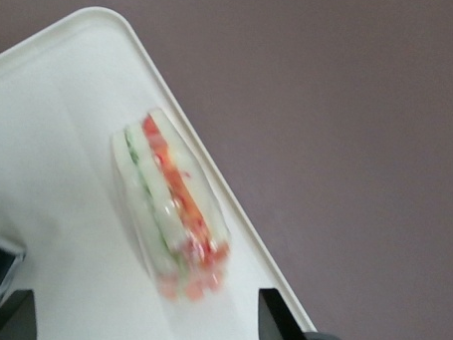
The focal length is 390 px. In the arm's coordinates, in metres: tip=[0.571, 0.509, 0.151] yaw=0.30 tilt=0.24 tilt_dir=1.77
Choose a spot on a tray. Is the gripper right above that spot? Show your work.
Tray: pixel (3, 150)
Going straight down, the gripper lands at: (156, 263)
Error right in the image ≈ -0.127 m
Error up in the image ≈ 0.081 m
Image right, in the arm's axes = (cos(yaw), sin(yaw)) = (cos(0.30), sin(0.30)) = (0.955, 0.296)
Image up, in the arm's axes = (-sin(yaw), cos(yaw)) = (-0.296, 0.955)
Move = error right × image right + error up × image up = -0.127 × (0.955, 0.296) + 0.081 × (-0.296, 0.955) = (-0.145, 0.040) m
New position = tip + move = (0.571, 0.509) + (-0.145, 0.040) = (0.426, 0.549) m
Distance to move = √((-0.145)² + 0.040²) = 0.150 m
Lined up (within 0.02 m)? 0.150 ≥ 0.02, so no
